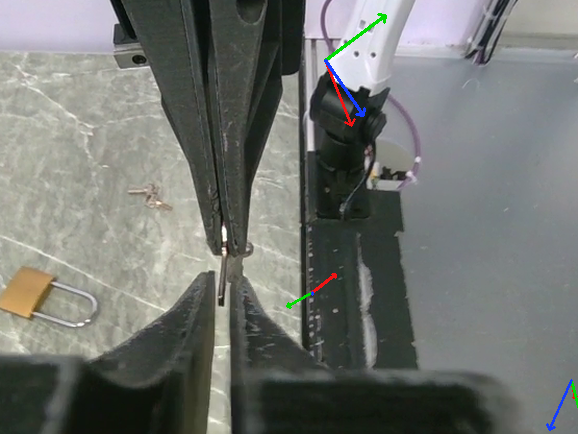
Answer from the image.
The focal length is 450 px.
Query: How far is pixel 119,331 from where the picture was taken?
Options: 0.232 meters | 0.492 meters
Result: 0.492 meters
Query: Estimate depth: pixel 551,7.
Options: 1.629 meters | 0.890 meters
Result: 0.890 meters
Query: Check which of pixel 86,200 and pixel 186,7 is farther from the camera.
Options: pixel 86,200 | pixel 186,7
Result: pixel 86,200
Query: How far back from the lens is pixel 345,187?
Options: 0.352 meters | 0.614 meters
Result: 0.614 meters
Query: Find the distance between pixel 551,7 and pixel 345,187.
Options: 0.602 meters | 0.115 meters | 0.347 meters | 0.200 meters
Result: 0.602 meters
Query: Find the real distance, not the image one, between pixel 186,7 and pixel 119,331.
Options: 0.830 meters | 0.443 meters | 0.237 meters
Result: 0.443 meters
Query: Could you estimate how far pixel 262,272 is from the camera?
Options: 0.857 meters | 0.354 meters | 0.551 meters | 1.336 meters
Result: 0.551 meters
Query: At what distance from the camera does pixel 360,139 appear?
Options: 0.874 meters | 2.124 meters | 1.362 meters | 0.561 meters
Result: 0.561 meters
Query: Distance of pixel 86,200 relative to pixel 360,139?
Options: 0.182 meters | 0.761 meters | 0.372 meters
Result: 0.372 meters
